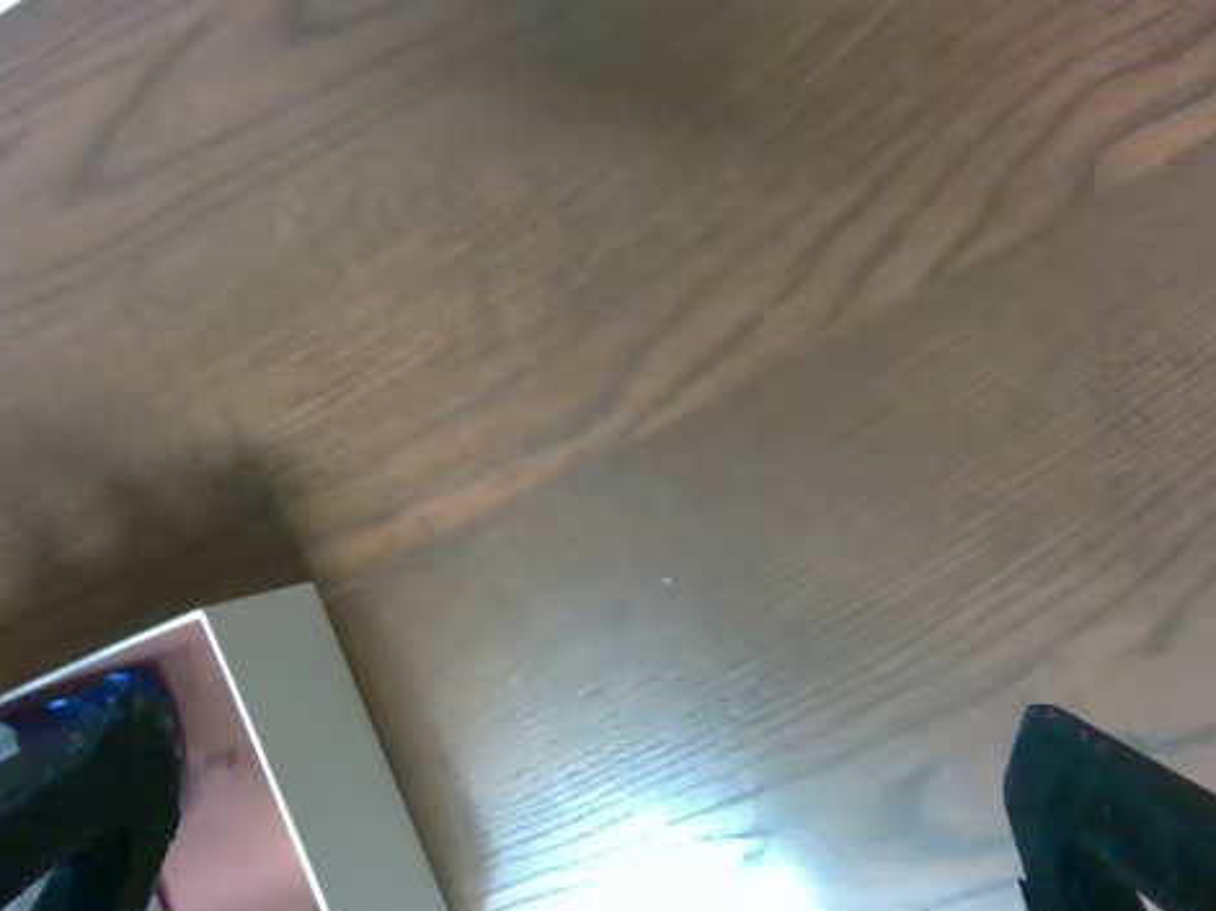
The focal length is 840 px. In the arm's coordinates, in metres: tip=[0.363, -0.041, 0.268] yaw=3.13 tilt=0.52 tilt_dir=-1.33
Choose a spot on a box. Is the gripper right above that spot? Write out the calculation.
Box: at (321, 801)
Going straight down, the gripper lands at: (683, 586)
Gap right in the picture ≈ -0.138 m
Gap up in the picture ≈ -0.083 m
Picture right, in the arm's axes = (cos(yaw), sin(yaw)) = (cos(3.13), sin(3.13)) = (-1.000, 0.012)
Picture up, in the arm's axes = (-sin(yaw), cos(yaw)) = (-0.012, -1.000)
Move = gap right · picture right + gap up · picture up = -0.138 · (-1.000, 0.012) + (-0.083) · (-0.012, -1.000) = (0.139, 0.081) m
Target = tip + move = (0.363, -0.041) + (0.139, 0.081) = (0.502, 0.040) m
Distance to move = √(0.139² + 0.081²) = 0.161 m
Lined up (within 0.02 m)? 0.161 ≥ 0.02, so no
